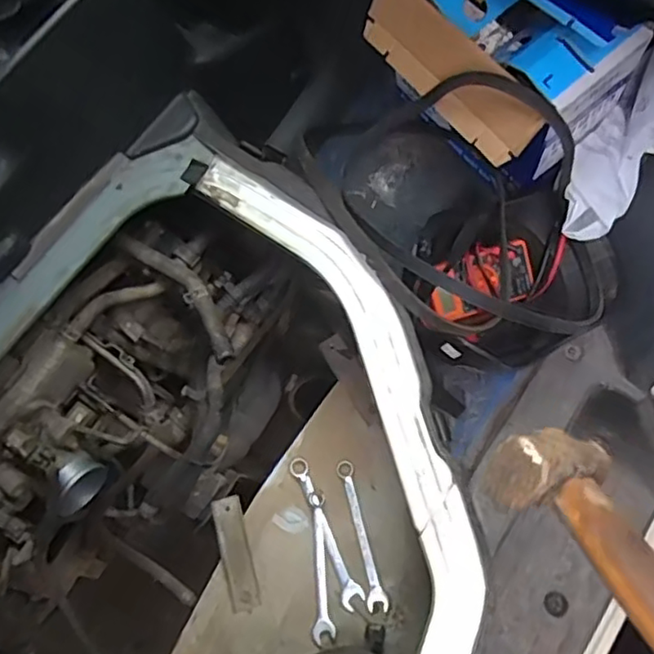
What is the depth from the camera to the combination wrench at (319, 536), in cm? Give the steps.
Edge pixels: (318, 494), (321, 648)
True size across the line of sight ≈ 17.8 cm
Size in the image = √((321 − 318)² + (648 − 494)²) = 154 px
Focal length ≈ 630 px
Depth = focal length × true size ÷ size in the image = 630 × 17.8 ÷ 154 = 72.8 cm
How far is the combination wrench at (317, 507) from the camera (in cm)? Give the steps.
Edge pixels: (296, 458), (355, 609)
True size across the line of sight ≈ 19.1 cm
Size in the image = √((355 − 296)² + (609 − 458)²) = 162 px
Depth = focal length × true size ÷ size in the image = 630 × 19.1 ÷ 162 = 74.3 cm
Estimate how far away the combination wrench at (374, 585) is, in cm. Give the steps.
Edge pixels: (342, 461), (381, 619)
True size across the line of sight ≈ 18.9 cm
Size in the image = √((381 − 342)² + (619 − 461)²) = 163 px
Depth = focal length × true size ÷ size in the image = 630 × 18.9 ÷ 163 = 73.0 cm
